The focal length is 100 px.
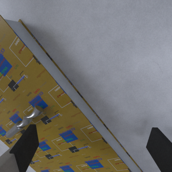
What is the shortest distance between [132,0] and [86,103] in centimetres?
9.4

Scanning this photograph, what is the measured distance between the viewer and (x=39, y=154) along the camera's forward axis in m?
0.149

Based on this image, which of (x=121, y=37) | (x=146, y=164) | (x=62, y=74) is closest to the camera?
(x=121, y=37)

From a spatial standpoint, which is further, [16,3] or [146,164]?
[146,164]

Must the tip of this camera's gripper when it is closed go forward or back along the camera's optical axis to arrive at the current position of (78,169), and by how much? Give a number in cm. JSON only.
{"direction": "forward", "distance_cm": 4.1}

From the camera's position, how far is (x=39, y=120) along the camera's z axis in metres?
0.117

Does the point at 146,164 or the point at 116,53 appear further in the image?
the point at 146,164

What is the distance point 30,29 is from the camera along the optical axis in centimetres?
9.6

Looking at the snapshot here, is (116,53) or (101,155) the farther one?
(101,155)

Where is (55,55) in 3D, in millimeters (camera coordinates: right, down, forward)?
(-31, -30, 100)

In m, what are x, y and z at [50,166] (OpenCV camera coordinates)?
(-0.056, 0.126, 0.156)

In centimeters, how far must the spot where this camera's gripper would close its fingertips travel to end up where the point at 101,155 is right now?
3.6

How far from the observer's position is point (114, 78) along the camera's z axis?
9.4cm

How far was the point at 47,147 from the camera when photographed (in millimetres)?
136

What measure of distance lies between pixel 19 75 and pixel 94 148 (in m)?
0.110

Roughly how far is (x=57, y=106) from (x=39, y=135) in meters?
0.060

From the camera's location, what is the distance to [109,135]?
117mm

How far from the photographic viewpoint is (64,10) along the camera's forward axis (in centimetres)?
8.2

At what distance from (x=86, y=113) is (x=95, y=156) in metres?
0.056

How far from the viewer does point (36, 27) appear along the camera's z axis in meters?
0.093

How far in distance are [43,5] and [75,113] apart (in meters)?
0.099

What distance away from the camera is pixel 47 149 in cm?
13.8

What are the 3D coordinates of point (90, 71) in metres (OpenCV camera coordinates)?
(0.004, -0.014, 0.098)

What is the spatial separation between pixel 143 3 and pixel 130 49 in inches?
1.17

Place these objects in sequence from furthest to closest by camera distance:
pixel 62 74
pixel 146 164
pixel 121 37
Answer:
pixel 146 164, pixel 62 74, pixel 121 37

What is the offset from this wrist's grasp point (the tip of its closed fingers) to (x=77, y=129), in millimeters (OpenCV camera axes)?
(-16, -2, 9)

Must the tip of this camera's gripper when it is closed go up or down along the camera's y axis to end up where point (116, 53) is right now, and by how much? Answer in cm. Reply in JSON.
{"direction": "up", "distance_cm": 7.6}
